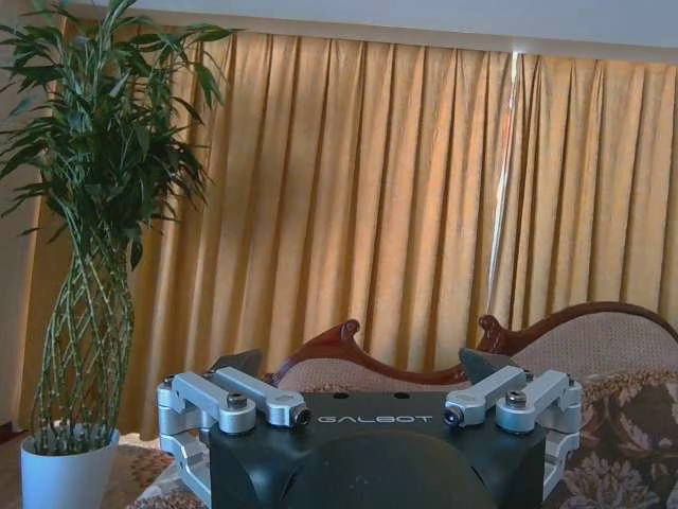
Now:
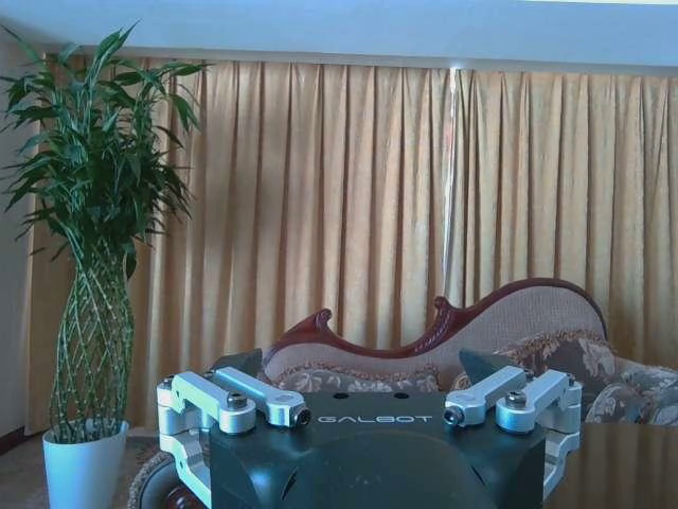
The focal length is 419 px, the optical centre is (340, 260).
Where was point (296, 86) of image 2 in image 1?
[334, 65]
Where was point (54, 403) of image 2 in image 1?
[37, 406]
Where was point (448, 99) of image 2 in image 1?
[507, 87]
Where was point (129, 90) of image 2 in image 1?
[148, 58]
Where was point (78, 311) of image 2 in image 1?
[71, 302]
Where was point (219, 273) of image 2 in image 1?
[236, 268]
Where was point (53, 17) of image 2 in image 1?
out of view
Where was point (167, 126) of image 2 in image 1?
[189, 101]
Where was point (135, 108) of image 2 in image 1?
[150, 75]
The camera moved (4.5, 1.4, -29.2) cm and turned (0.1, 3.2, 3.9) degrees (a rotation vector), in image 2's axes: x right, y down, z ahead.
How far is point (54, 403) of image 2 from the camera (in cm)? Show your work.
In image 1: (37, 406)
Lens distortion: small
With the camera's turn undone = (37, 406) rotated by (-0.1, -3.2, -3.9) degrees = (11, 435)
Parallax in x = 11 - 54 = -43 px
Pixels from centre = 11 - 340 = -329 px
Depth = (focal length · move right - pixels from centre · move ahead) / parallax = (419 · 4.5 - (-329) · (-29.2)) / (-43) = (1885.5 - 9606.8) / (-43) = -7721.3 / (-43) = 179.6 cm
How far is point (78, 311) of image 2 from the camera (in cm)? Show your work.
In image 1: (71, 302)
Lens distortion: small
With the camera's turn undone = (71, 302) rotated by (-0.1, -3.2, -3.9) degrees = (40, 324)
Parallax in x = 40 - 78 = -38 px
Pixels from centre = 40 - 340 = -300 px
Depth = (focal length · move right - pixels from centre · move ahead) / parallax = (419 · 4.5 - (-300) · (-29.2)) / (-38) = (1885.5 - 8760) / (-38) = -6874.5 / (-38) = 180.9 cm
